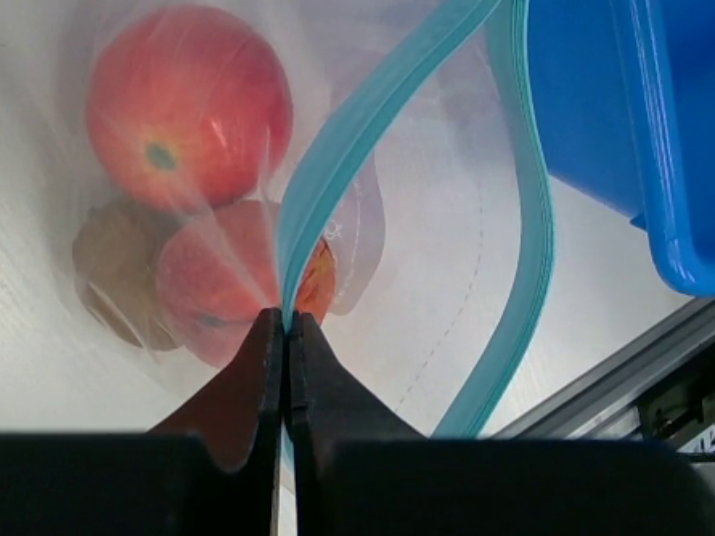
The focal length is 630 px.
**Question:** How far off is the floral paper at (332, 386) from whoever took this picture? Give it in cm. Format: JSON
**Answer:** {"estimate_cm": null}

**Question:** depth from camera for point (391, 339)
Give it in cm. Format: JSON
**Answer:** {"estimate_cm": 38.1}

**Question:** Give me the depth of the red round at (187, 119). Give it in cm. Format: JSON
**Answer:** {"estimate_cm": 20.7}

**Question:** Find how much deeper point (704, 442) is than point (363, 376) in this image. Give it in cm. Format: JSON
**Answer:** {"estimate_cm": 17.8}

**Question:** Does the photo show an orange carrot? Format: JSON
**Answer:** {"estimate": false}

